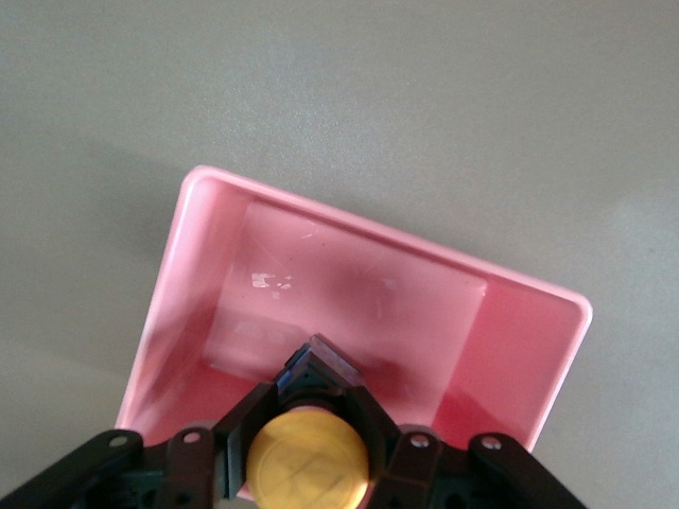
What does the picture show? A black gripper holding something over or in a pink plastic bin on a plain grey surface, with a round yellow object in front.
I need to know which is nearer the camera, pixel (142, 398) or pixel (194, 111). Of pixel (142, 398) and pixel (194, 111), the camera is closer to pixel (142, 398).
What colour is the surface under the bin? The surface is grey.
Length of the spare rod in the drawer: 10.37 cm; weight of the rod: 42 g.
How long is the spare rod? 10.37 cm
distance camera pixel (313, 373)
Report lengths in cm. Relative to the camera, pixel (313, 373) sits at a depth of 16.1 cm.
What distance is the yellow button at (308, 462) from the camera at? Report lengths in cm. Seen from the camera, the yellow button at (308, 462) lies at a depth of 12.3 cm.
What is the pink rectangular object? A plastic bin
